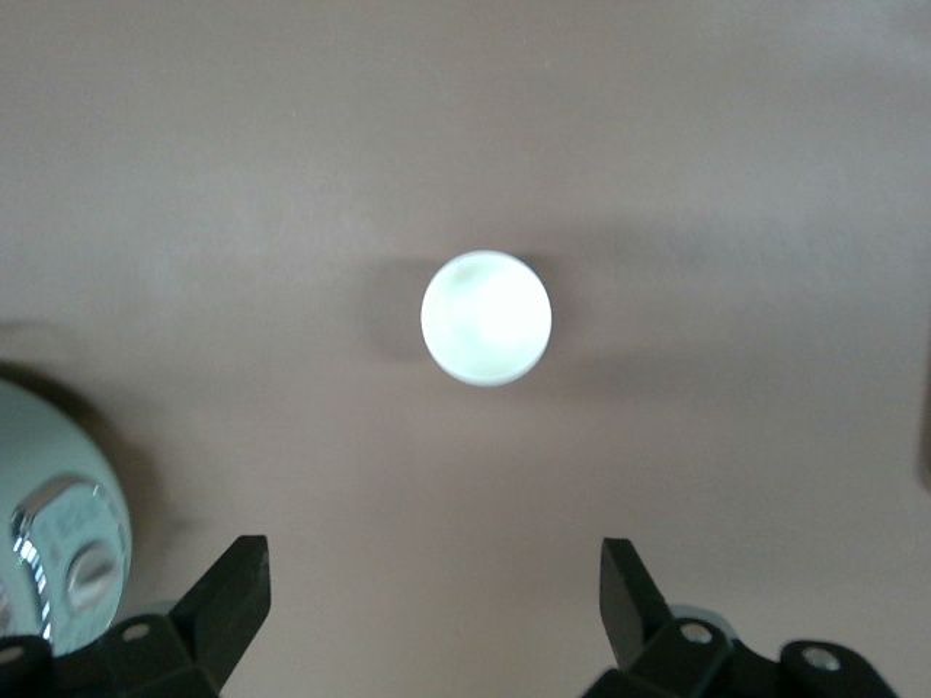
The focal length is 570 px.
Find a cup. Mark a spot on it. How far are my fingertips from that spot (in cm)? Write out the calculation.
Where the fingertips would meet: pixel (434, 568), depth ≈ 16.4 cm
Cup: pixel (488, 319), depth ≈ 34.6 cm
Forward = object depth − fingertip depth = 34.6 − 16.4 = 18.2 cm
Right of the fingertips ≈ 2.1 cm
Down from the fingertips ≈ -8.4 cm
Straight-line distance = √(forward² + right² + down²) = √(18.2² + 2.1² + (-8.4)²) = 20.2 cm
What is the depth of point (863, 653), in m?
0.49
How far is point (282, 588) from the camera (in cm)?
45.2
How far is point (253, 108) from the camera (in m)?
0.38
